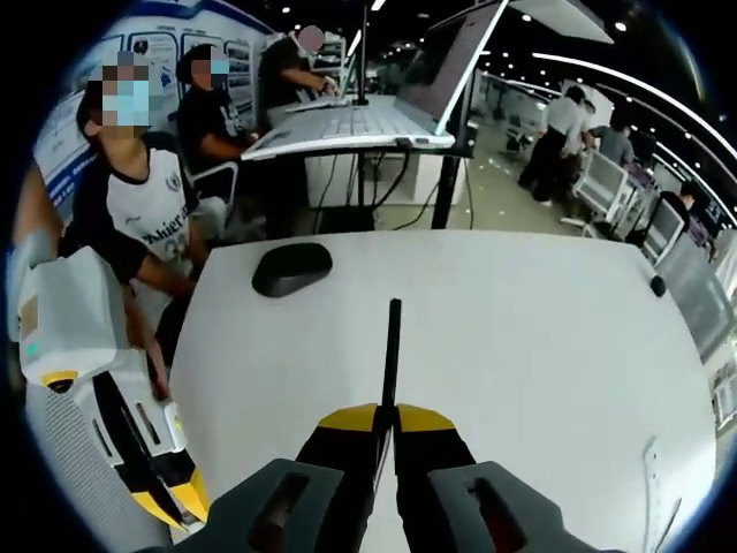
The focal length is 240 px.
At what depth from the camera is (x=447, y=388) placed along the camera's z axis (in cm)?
20.7

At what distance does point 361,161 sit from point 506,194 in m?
1.82

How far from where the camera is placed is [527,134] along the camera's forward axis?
2.71 metres

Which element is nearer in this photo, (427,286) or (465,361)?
(465,361)

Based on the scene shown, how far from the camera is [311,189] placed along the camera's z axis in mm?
1583

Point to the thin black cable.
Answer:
(393, 334)

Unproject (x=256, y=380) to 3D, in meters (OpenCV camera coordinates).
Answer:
(-0.115, 0.089, 0.198)

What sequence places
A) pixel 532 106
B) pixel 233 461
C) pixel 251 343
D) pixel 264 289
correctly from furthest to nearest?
pixel 532 106
pixel 264 289
pixel 251 343
pixel 233 461

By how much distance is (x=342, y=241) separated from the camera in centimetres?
33.7

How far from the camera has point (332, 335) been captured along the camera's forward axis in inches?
9.38

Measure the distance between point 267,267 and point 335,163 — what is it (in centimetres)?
141.0

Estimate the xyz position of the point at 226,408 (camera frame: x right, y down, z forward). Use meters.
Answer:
(-0.141, 0.113, 0.174)

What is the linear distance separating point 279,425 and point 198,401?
0.300 feet

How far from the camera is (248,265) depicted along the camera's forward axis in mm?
296

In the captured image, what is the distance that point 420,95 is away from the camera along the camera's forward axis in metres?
0.30

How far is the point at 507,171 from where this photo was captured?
9.048ft

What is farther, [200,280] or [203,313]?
[200,280]

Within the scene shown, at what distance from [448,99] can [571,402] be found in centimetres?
37.6
